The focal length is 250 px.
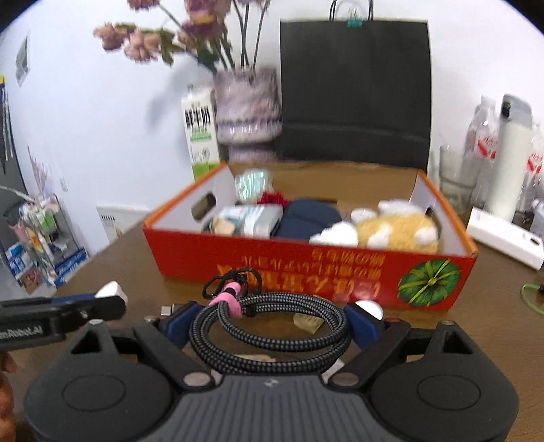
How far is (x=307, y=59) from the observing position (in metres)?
0.33

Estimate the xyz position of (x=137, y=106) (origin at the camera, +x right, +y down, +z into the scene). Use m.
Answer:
(-0.426, -0.435, 0.622)

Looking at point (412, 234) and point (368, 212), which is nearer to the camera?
point (412, 234)

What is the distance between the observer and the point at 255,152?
46.5 centimetres

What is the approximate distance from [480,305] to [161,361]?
0.29m

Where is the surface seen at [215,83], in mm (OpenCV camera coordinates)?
(-111, -308, 402)

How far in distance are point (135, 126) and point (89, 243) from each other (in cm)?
99.9

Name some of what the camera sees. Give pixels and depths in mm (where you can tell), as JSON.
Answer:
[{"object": "white flask", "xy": [510, 150]}, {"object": "red cardboard box", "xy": [306, 269], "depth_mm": 216}, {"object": "coiled grey braided cable", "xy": [272, 337]}, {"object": "yellow-and-white plush toy", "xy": [398, 231], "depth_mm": 230}]

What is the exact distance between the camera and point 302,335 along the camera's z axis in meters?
0.21

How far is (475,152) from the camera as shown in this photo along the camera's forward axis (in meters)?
0.34

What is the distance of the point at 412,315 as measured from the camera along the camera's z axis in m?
0.21

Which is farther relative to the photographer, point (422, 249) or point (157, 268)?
point (157, 268)

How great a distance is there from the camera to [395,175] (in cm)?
35.6

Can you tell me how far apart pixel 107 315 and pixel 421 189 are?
1.321ft

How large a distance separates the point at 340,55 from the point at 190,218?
13.58 inches

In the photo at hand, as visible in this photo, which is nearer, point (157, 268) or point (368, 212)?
point (157, 268)

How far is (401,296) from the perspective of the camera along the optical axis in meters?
0.21

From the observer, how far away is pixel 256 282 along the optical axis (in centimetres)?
24.1
